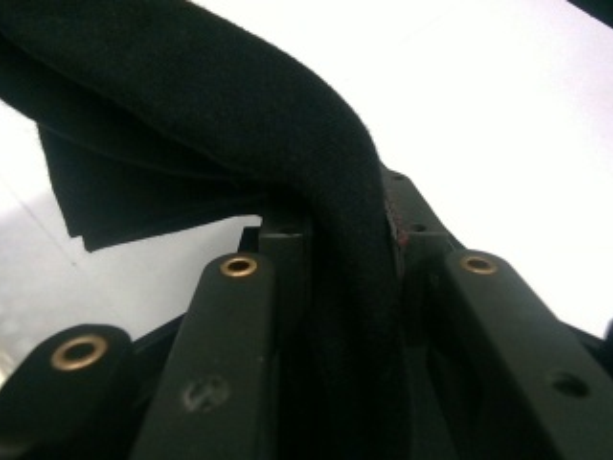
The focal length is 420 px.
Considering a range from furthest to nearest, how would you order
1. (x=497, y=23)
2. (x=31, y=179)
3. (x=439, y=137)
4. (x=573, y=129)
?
1. (x=497, y=23)
2. (x=573, y=129)
3. (x=439, y=137)
4. (x=31, y=179)

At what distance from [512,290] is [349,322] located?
0.031 metres

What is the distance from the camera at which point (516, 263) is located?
0.909ft

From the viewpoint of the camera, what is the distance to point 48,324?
0.725ft

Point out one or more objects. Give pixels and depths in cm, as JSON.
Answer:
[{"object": "cloth", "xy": [311, 144], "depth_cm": 8.5}]

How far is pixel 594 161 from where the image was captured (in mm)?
330

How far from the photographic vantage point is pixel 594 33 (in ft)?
1.346

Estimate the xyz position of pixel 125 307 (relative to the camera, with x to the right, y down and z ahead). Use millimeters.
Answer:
(-99, 43, 230)

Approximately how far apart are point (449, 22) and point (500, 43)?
52mm

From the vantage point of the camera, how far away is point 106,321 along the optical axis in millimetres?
225

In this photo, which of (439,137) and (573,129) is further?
(573,129)

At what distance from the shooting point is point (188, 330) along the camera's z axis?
0.062 m

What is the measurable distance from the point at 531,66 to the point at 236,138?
0.386 metres

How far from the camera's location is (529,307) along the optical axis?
6.6 centimetres

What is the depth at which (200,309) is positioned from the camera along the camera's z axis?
0.219ft

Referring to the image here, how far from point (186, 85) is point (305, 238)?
39 mm

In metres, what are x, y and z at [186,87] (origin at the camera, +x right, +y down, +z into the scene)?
(-0.024, -0.028, 0.083)

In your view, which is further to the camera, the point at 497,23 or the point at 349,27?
the point at 497,23
